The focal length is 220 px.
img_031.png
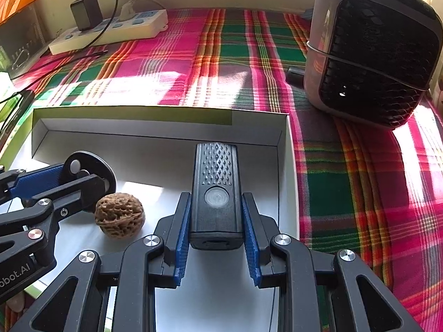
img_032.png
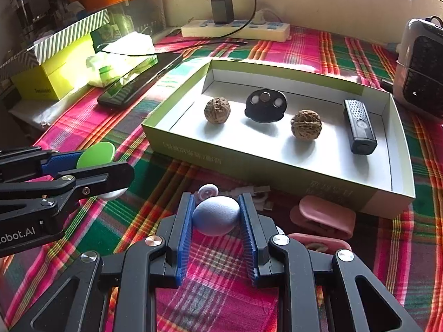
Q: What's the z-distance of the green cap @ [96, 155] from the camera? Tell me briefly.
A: Around 13.8 cm.
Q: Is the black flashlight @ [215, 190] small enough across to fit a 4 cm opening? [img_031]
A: yep
